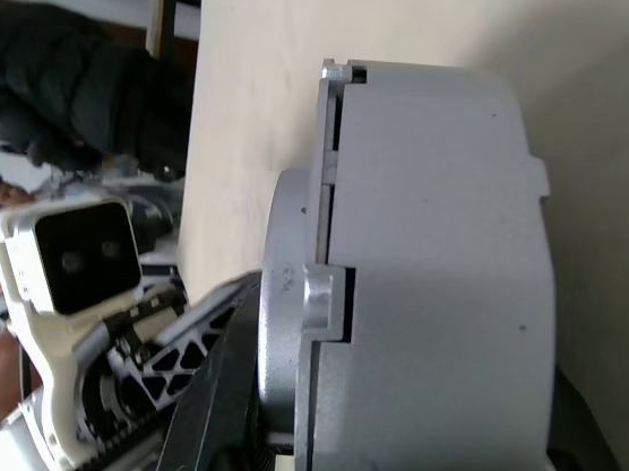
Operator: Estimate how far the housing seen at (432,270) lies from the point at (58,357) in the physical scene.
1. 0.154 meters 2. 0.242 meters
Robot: 1
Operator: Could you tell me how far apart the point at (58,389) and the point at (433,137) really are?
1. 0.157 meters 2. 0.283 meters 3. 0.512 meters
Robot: 1
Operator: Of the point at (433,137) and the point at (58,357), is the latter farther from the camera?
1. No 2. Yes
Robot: 2
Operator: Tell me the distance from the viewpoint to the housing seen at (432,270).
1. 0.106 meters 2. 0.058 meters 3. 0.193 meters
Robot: 2
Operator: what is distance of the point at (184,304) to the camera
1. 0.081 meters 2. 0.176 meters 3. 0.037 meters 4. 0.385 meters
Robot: 2
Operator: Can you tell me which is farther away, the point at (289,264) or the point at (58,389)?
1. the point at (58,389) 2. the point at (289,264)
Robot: 1
